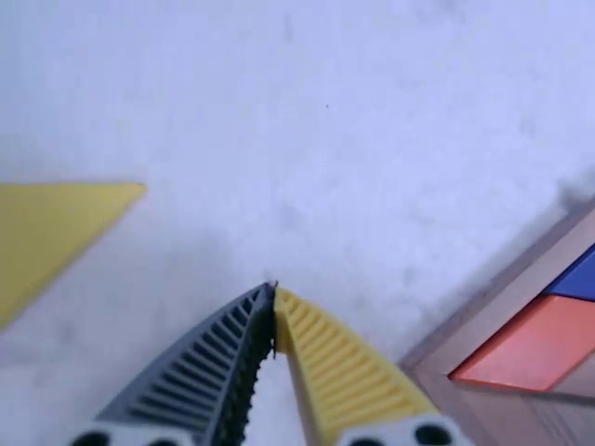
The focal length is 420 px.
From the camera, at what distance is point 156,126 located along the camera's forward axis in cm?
15.2

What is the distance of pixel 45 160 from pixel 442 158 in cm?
14.6

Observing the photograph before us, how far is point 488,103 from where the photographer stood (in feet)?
0.56

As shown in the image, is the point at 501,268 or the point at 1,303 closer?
the point at 1,303

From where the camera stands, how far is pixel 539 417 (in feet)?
0.51

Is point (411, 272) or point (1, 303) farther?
point (411, 272)

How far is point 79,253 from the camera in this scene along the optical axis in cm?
13.9

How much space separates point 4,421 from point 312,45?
169 millimetres

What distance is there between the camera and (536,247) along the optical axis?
165mm

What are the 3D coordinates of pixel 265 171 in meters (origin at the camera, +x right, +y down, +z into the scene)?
(-0.012, -0.019, 0.155)

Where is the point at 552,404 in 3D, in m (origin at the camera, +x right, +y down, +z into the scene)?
(0.095, 0.068, 0.156)

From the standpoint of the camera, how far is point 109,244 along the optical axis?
5.66 inches

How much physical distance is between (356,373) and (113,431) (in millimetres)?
49

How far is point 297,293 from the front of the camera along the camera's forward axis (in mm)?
150

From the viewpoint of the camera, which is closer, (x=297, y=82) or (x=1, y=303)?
(x=1, y=303)

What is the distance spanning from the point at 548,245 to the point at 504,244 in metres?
0.02

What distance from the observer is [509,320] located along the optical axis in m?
0.16

